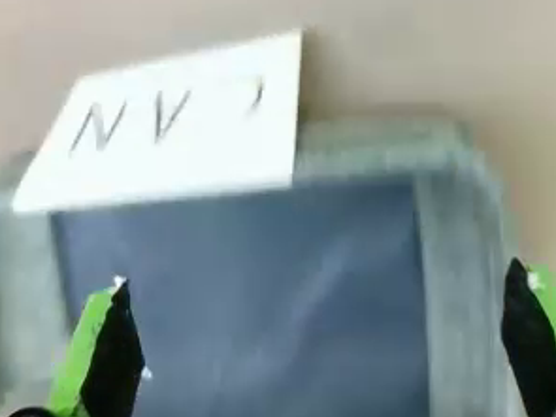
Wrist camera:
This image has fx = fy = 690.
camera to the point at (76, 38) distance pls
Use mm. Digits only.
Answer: 385
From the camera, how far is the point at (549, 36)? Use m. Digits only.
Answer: 0.326
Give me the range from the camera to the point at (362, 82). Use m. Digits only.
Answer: 0.354
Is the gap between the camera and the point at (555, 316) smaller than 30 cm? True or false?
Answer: true
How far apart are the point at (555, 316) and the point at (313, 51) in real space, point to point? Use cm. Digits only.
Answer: 26.2
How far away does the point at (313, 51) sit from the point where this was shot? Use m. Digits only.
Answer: 0.357
